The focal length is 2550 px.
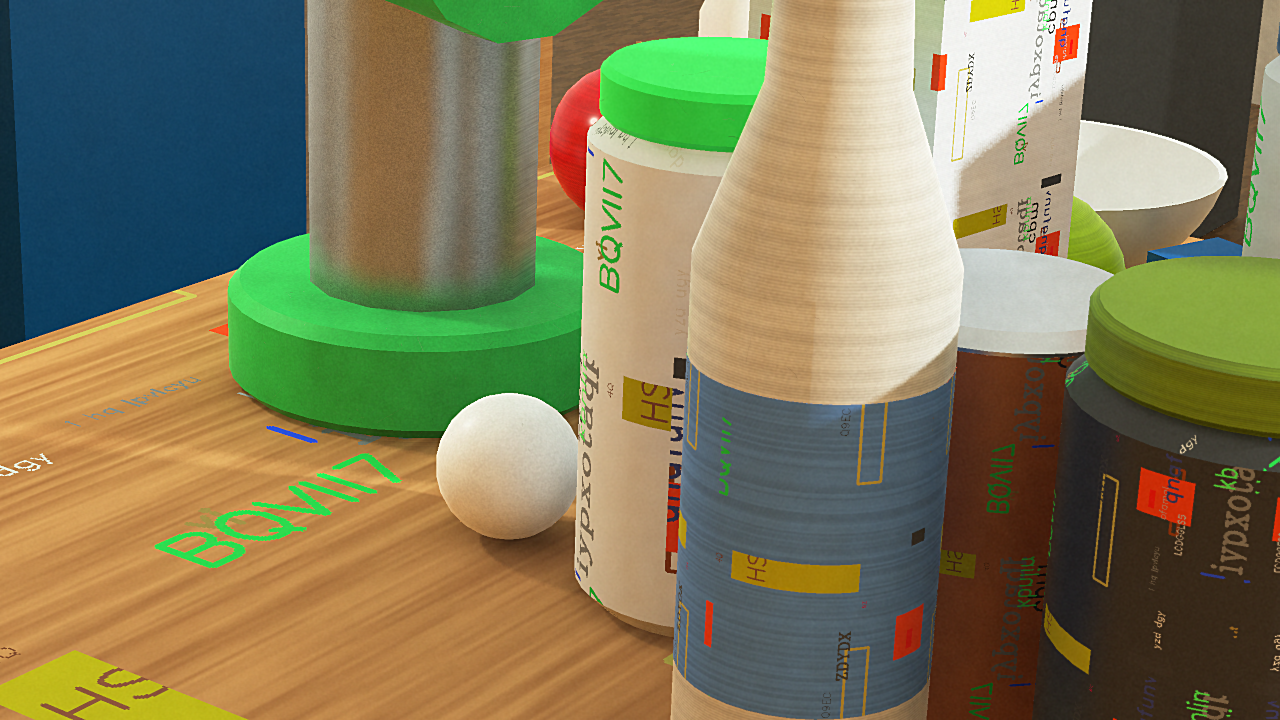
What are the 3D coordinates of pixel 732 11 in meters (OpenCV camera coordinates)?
(0.039, -0.145, 1.066)

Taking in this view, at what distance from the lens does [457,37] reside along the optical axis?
0.81m

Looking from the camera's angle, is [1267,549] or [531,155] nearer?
[1267,549]

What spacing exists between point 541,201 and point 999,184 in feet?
1.22

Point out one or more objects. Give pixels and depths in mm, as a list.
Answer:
- ball [508, 466]: 727 mm

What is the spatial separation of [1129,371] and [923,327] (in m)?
0.04

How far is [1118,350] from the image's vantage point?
53.1 centimetres

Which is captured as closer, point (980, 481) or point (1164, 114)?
point (980, 481)

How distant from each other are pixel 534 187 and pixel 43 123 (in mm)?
1566

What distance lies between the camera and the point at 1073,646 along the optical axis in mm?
552

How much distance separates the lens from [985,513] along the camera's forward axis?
617mm

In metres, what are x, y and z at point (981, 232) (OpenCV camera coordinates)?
(0.099, -0.037, 0.740)

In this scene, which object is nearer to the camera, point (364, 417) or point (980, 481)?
point (980, 481)

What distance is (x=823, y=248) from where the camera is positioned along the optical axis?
0.54 m

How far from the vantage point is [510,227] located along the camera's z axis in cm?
84.0

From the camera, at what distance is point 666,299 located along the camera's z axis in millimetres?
657

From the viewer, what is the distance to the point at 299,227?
2652 millimetres

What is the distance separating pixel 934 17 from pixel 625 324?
0.409 feet
